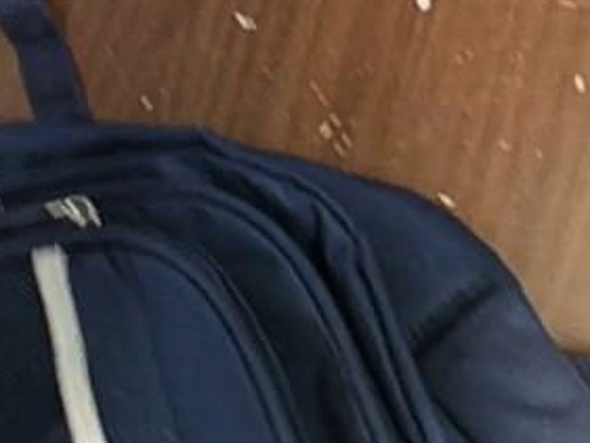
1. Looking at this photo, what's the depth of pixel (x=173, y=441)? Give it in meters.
Somewhere near 0.180m.
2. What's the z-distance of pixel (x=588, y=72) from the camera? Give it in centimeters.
Estimated at 23.3cm.
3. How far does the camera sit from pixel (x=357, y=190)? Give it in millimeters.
Approximately 215mm.
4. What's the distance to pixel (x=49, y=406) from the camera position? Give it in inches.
Maybe 7.5in.
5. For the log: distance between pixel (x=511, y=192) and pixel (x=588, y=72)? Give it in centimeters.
About 5.3cm, straight-line.
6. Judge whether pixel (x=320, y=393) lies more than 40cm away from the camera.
No.
